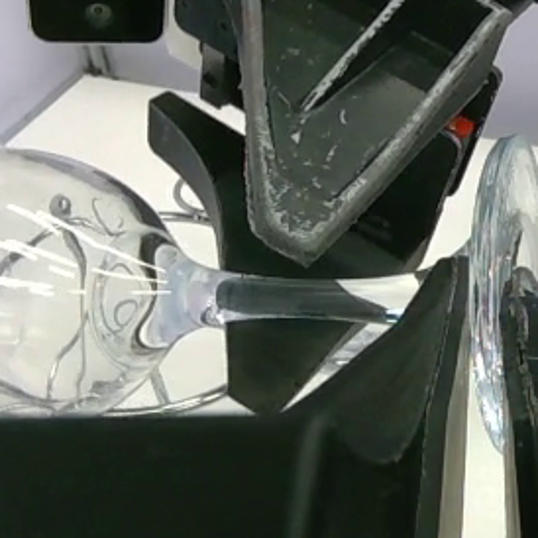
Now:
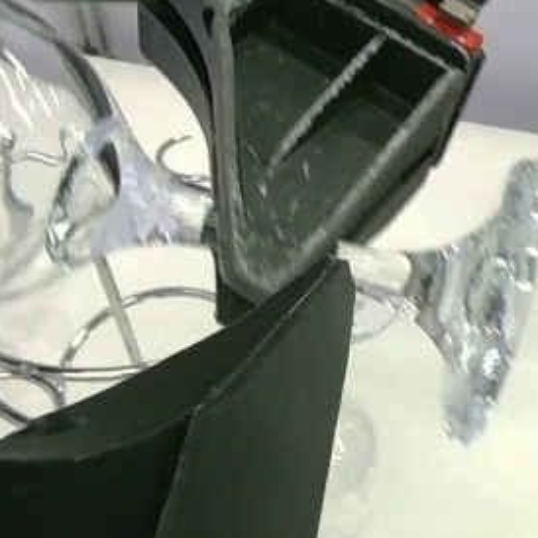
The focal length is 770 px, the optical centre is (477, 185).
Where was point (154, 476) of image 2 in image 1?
on the gripper
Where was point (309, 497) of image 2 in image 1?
on the gripper
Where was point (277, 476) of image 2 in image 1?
on the gripper
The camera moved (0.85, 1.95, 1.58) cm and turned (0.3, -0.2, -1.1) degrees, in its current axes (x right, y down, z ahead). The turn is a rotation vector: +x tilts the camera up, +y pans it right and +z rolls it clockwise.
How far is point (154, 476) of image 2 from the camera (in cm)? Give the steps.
Match in image 1: it moves with the camera, so can't triangulate
Depth by eye ~ 6.4 cm
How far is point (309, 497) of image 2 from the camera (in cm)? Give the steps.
Match in image 1: it moves with the camera, so can't triangulate
Depth by eye ~ 11.7 cm
